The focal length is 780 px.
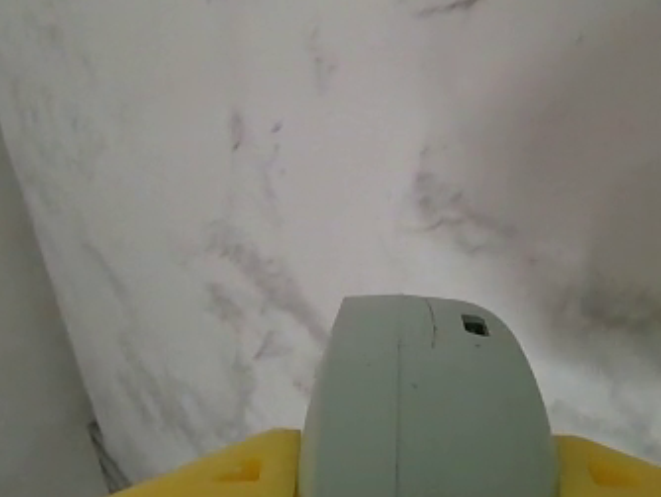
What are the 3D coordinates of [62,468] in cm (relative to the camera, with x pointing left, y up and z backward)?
(23.3, -19.1, -73.4)

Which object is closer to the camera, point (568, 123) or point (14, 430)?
point (568, 123)

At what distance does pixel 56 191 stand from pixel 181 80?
0.278 meters

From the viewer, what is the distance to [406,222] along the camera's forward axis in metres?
0.154

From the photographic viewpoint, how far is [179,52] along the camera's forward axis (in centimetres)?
23.2

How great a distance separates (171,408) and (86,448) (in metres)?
0.370

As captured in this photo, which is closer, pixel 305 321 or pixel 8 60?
pixel 305 321

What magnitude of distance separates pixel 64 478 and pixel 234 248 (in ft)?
1.855

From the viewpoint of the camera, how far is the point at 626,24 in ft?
0.303

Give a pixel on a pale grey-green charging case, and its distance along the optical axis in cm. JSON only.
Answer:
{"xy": [420, 412], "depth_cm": 7.9}

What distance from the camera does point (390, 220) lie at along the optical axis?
6.28 inches

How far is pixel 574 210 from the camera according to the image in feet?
0.369

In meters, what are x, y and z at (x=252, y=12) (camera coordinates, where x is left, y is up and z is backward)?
(0.018, 0.055, -0.182)

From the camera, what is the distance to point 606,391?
12.0 centimetres

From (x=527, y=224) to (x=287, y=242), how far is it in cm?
9.7

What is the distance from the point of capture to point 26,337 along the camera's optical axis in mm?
704

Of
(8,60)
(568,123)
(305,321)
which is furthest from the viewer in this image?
(8,60)

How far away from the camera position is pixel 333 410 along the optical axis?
3.17 inches
